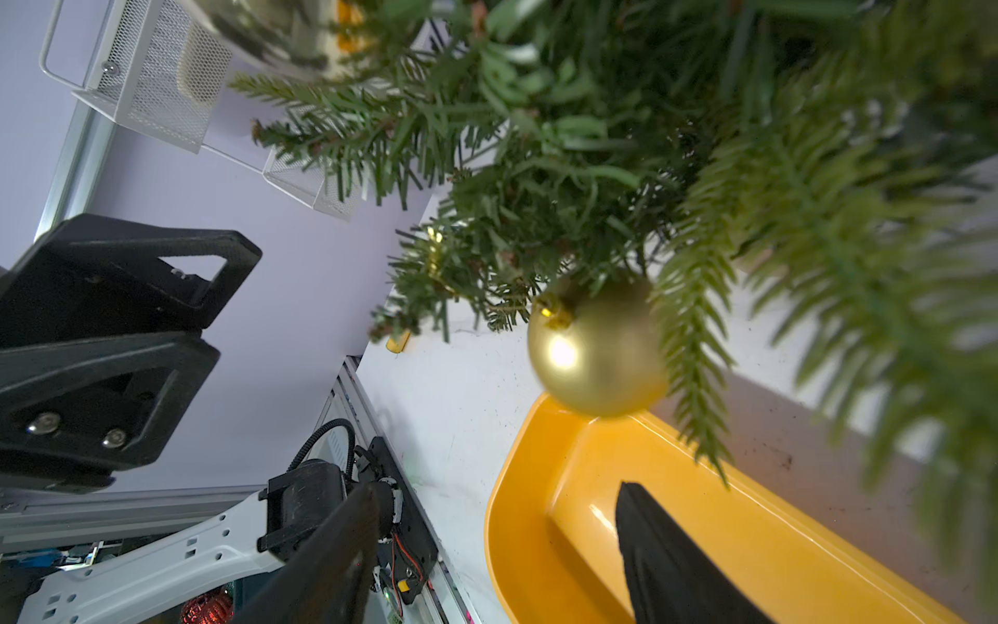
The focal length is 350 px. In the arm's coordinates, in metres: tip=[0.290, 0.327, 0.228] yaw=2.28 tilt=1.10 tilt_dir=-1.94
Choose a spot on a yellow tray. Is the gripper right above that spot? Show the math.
Yellow tray: at (798, 570)
Where the gripper would land: (710, 494)
Error right in the picture ≈ 0.035 m
Error up in the picture ≈ -0.034 m
Picture right, in the arm's axes = (cos(yaw), sin(yaw)) = (cos(2.28), sin(2.28)) = (-0.651, 0.759)
Picture up, in the arm's axes = (-sin(yaw), cos(yaw)) = (-0.759, -0.651)
Move = error right × picture right + error up × picture up = 0.035 × (-0.651, 0.759) + (-0.034) × (-0.759, -0.651) = (0.003, 0.049) m
Goal = tip + move = (0.290, 0.327) + (0.003, 0.049) = (0.293, 0.376) m
Length of the move = √(0.003² + 0.049²) = 0.049 m
Lined up (within 0.02 m)? 0.049 ≥ 0.02, so no
